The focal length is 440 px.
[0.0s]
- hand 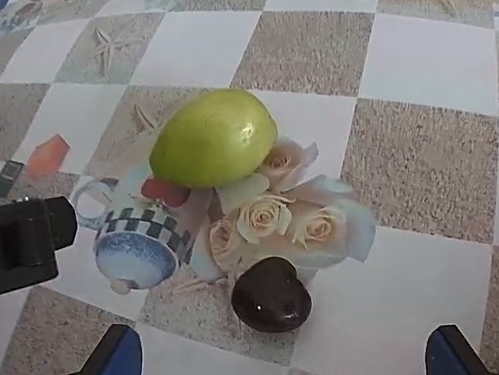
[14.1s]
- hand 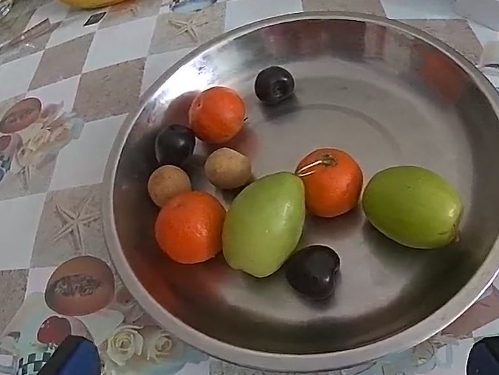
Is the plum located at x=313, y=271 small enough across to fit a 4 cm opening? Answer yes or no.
Yes

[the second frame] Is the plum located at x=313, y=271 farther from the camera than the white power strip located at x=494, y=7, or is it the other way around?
Of the plum located at x=313, y=271 and the white power strip located at x=494, y=7, the one sitting further away is the white power strip.

